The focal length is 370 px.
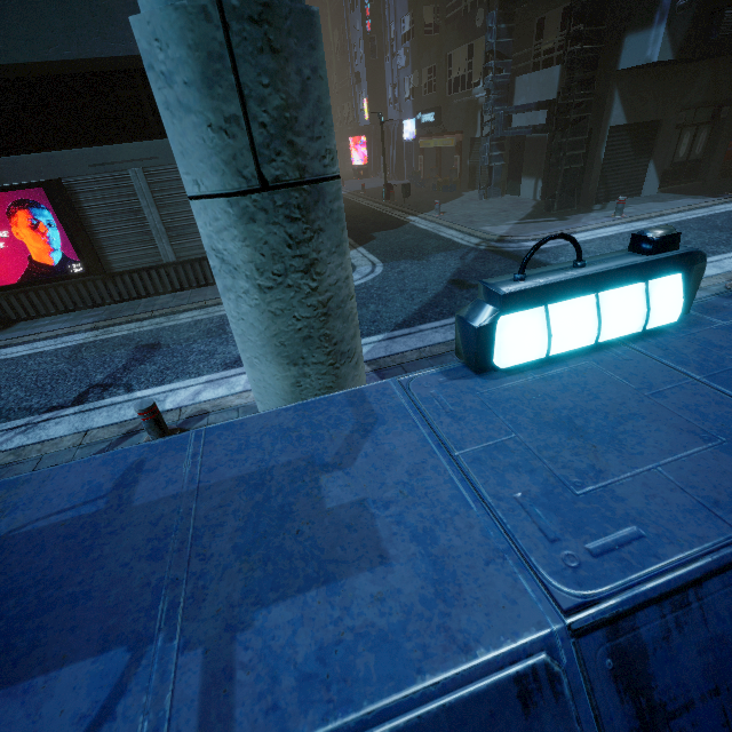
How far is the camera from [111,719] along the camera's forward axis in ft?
2.71

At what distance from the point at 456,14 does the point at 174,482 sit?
2631cm

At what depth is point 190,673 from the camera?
2.91 feet

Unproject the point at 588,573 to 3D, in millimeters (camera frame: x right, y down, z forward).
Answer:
(597, 557, 981)

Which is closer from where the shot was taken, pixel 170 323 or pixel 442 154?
pixel 170 323

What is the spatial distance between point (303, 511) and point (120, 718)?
2.03ft

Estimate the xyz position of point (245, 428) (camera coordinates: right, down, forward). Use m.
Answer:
(-0.55, 0.28, 1.66)

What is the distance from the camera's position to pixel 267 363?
2182 millimetres

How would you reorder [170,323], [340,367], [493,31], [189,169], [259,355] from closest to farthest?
1. [189,169]
2. [259,355]
3. [340,367]
4. [170,323]
5. [493,31]

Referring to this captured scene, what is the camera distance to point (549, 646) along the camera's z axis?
0.88m

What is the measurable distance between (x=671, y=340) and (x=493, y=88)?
17.7 m

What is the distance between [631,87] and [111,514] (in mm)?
17376

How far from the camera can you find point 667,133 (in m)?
13.2

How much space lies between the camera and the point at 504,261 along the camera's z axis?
31.1 ft

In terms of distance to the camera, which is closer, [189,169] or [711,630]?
[711,630]

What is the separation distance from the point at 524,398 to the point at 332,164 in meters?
1.47

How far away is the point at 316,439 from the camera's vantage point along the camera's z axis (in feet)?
5.06

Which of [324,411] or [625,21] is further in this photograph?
[625,21]

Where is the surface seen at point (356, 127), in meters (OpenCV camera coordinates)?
(-0.98, -23.99, 36.81)

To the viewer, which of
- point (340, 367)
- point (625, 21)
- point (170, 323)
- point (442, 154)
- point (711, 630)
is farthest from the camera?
point (442, 154)

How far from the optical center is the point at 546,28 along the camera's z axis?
574 inches

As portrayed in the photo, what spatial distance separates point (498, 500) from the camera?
47.3 inches

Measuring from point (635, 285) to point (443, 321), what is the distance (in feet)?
16.7
